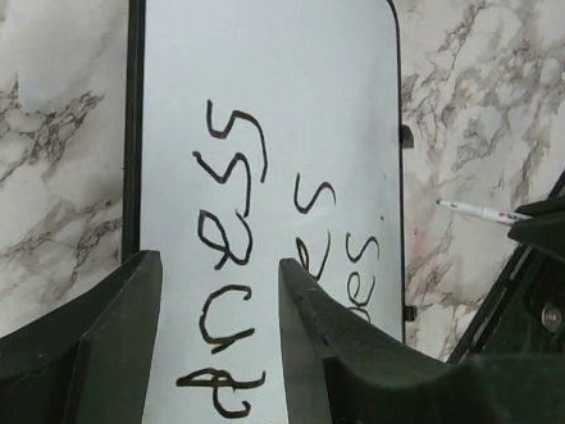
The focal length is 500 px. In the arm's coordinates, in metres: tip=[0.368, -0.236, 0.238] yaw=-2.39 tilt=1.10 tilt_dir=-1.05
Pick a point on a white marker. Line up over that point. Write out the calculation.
White marker: pixel (490, 214)
Spot straight below the gripper: (172, 275)
Error right in the picture ~ 0.241 m
Error up in the picture ~ 0.047 m
Picture right, in the arm's axes = (cos(yaw), sin(yaw)) = (cos(-2.39), sin(-2.39)) = (-0.731, -0.683)
Picture up, in the arm's axes = (-sin(yaw), cos(yaw)) = (0.683, -0.731)
Move = error right * picture right + error up * picture up = 0.241 * (-0.731, -0.683) + 0.047 * (0.683, -0.731) = (-0.144, -0.199) m
Goal = tip + move = (0.368, -0.236) + (-0.144, -0.199) = (0.224, -0.435) m
Length of the move = sqrt((-0.144)**2 + (-0.199)**2) = 0.246 m
Lined up to begin with (within 0.02 m)? 0.246 >= 0.02, so no
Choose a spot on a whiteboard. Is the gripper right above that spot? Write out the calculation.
Whiteboard: pixel (264, 78)
Spot straight below the gripper: (172, 275)
Error right in the picture ~ 0.054 m
Error up in the picture ~ 0.100 m
Picture right, in the arm's axes = (cos(yaw), sin(yaw)) = (cos(-2.39), sin(-2.39)) = (-0.731, -0.683)
Picture up, in the arm's axes = (-sin(yaw), cos(yaw)) = (0.683, -0.731)
Move = error right * picture right + error up * picture up = 0.054 * (-0.731, -0.683) + 0.100 * (0.683, -0.731) = (0.029, -0.110) m
Goal = tip + move = (0.368, -0.236) + (0.029, -0.110) = (0.397, -0.346) m
Length of the move = sqrt(0.029**2 + (-0.110)**2) = 0.114 m
Lined up (within 0.02 m)? 0.114 >= 0.02, so no
